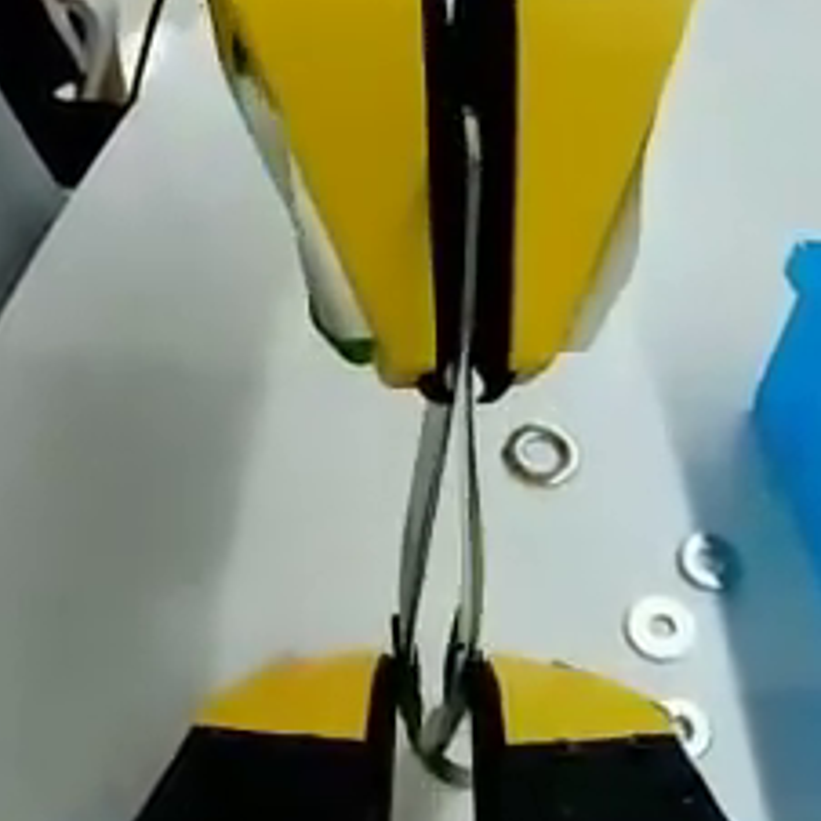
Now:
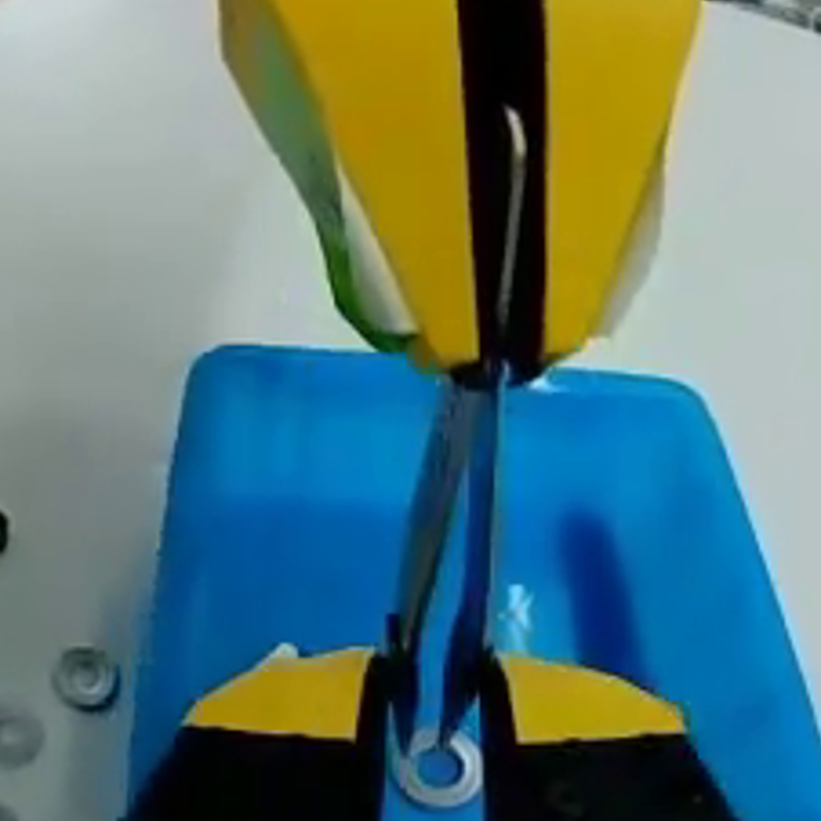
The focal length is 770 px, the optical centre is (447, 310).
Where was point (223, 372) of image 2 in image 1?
[816, 269]
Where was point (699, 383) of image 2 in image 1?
out of view
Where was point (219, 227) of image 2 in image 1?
hidden
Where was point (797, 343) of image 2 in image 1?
out of view
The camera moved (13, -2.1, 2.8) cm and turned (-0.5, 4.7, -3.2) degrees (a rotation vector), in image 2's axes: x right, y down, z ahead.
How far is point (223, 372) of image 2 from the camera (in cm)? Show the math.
Same point in image 1: (816, 269)
Lens distortion: too large to triangulate
Depth by eye ~ 16.3 cm
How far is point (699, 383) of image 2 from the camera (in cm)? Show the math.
Same point in image 1: out of view, so can't triangulate
Depth by eye ~ 26.9 cm
